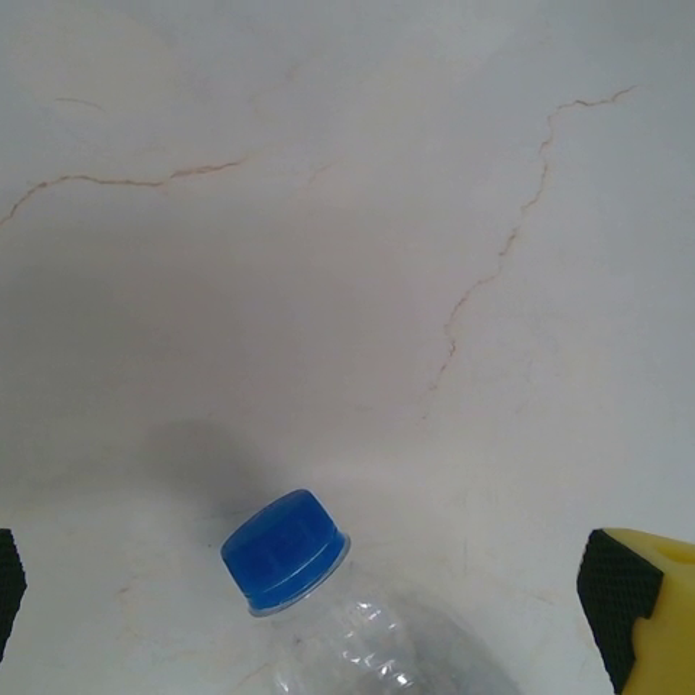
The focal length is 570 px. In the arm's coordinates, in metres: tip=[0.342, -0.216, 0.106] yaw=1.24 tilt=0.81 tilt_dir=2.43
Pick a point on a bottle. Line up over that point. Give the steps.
Bottle: pixel (339, 637)
Going straight down, the gripper lands at: (194, 540)
Error right in the picture ≈ 0.046 m
Error up in the picture ≈ -0.031 m
Picture right, in the arm's axes = (cos(yaw), sin(yaw)) = (cos(1.24), sin(1.24)) = (0.325, 0.946)
Picture up, in the arm's axes = (-sin(yaw), cos(yaw)) = (-0.946, 0.325)
Move = error right · picture right + error up · picture up = 0.046 · (0.325, 0.946) + (-0.031) · (-0.946, 0.325) = (0.044, 0.033) m
Target = tip + move = (0.342, -0.216) + (0.044, 0.033) = (0.386, -0.183) m
Length of the move = √(0.044² + 0.033²) = 0.055 m
Lined up to begin with (within 0.02 m)? 0.055 ≥ 0.02, so no
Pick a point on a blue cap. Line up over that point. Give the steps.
Blue cap: pixel (291, 543)
Going straight down, the gripper lands at: (194, 540)
Error right in the picture ≈ 0.016 m
Error up in the picture ≈ 0.000 m
Picture right, in the arm's axes = (cos(yaw), sin(yaw)) = (cos(1.24), sin(1.24)) = (0.325, 0.946)
Picture up, in the arm's axes = (-sin(yaw), cos(yaw)) = (-0.946, 0.325)
Move = error right · picture right + error up · picture up = 0.016 · (0.325, 0.946) + 0.000 · (-0.946, 0.325) = (0.005, 0.015) m
Target = tip + move = (0.342, -0.216) + (0.005, 0.015) = (0.347, -0.201) m
Length of the move = √(0.005² + 0.015²) = 0.016 m
Lined up to begin with (within 0.02 m)? 0.016 < 0.02, so yes
